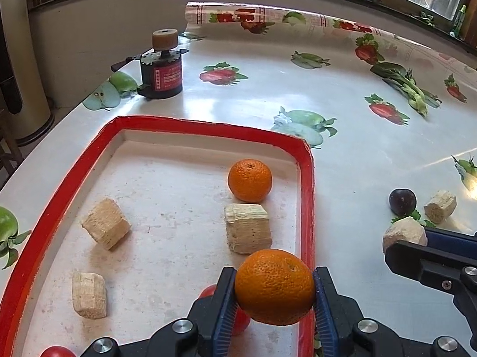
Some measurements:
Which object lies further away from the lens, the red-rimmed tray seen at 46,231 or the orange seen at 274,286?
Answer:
red-rimmed tray
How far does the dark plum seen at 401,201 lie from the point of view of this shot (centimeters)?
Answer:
23.8
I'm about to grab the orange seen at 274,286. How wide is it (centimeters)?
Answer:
3.3
